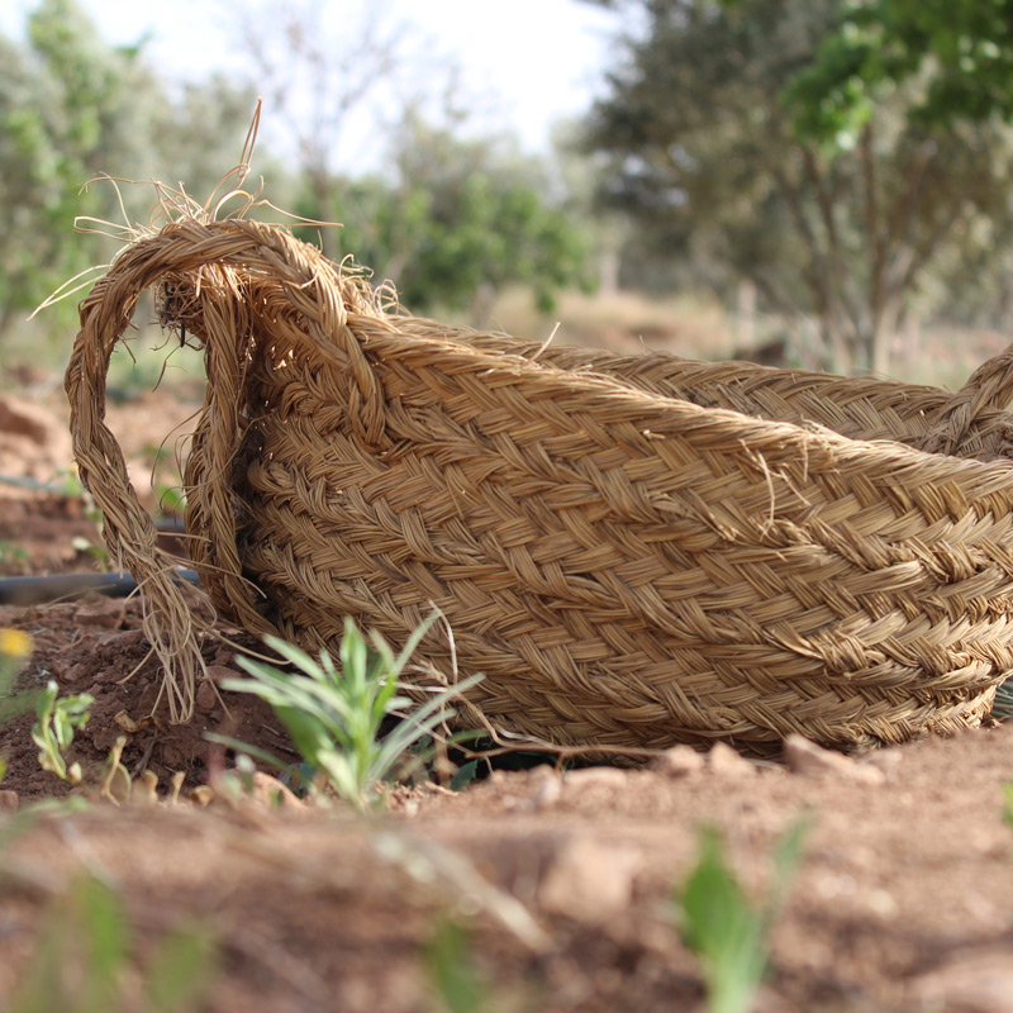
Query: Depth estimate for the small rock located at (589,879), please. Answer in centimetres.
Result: about 53.2 cm
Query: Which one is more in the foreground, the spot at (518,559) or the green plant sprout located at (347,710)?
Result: the green plant sprout located at (347,710)
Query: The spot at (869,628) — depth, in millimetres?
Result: about 833 mm
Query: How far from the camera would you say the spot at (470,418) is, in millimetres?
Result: about 839 mm
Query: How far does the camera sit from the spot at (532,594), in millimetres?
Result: about 835 mm
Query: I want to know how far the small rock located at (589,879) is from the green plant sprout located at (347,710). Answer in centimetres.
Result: about 20.5 cm
